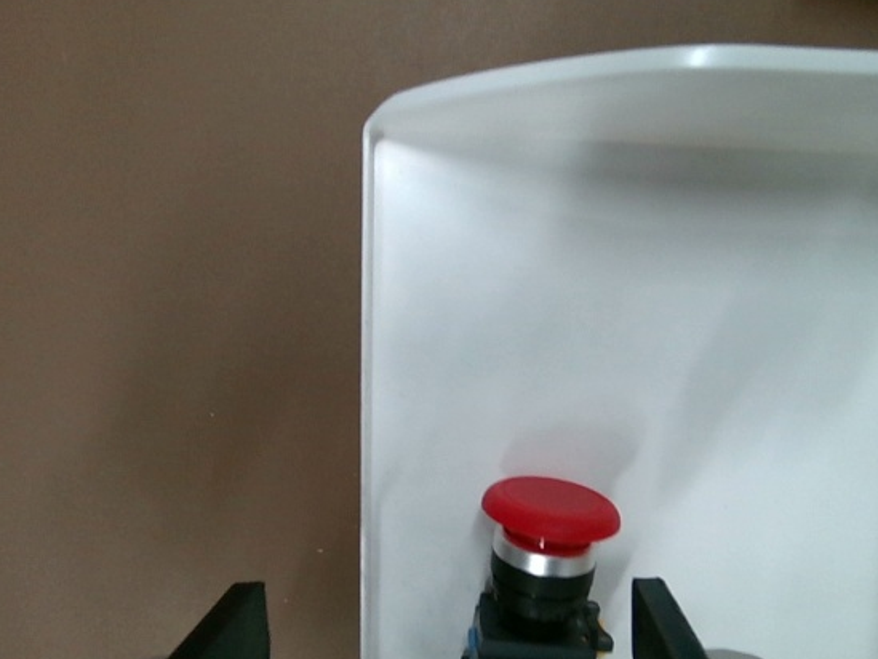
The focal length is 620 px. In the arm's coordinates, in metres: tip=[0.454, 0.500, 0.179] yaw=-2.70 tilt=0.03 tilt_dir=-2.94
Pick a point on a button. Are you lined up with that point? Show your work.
Button: pixel (547, 621)
Spot straight below the gripper: (451, 544)
Error right in the picture ≈ 0.027 m
Error up in the picture ≈ -0.013 m
Picture right, in the arm's axes = (cos(yaw), sin(yaw)) = (cos(-2.70), sin(-2.70)) = (-0.904, -0.427)
Picture up, in the arm's axes = (-sin(yaw), cos(yaw)) = (0.427, -0.904)
Move = error right × picture right + error up × picture up = 0.027 × (-0.904, -0.427) + (-0.013) × (0.427, -0.904) = (-0.030, 0.000) m
New position = tip + move = (0.454, 0.500) + (-0.030, 0.000) = (0.424, 0.500) m
Length of the move = √((-0.030)² + 0.000²) = 0.030 m
Lined up (within 0.02 m)? 0.030 ≥ 0.02, so no
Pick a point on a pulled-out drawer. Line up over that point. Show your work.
Pulled-out drawer: pixel (806, 285)
Spot straight below the gripper: (451, 544)
Error right in the picture ≈ 0.111 m
Error up in the picture ≈ 0.079 m
Picture right, in the arm's axes = (cos(yaw), sin(yaw)) = (cos(-2.70), sin(-2.70)) = (-0.904, -0.427)
Picture up, in the arm's axes = (-sin(yaw), cos(yaw)) = (0.427, -0.904)
Move = error right × picture right + error up × picture up = 0.111 × (-0.904, -0.427) + 0.079 × (0.427, -0.904) = (-0.067, -0.119) m
New position = tip + move = (0.454, 0.500) + (-0.067, -0.119) = (0.387, 0.381) m
Length of the move = √((-0.067)² + (-0.119)²) = 0.137 m
Lined up before moving (within 0.02 m)? 0.137 ≥ 0.02, so no
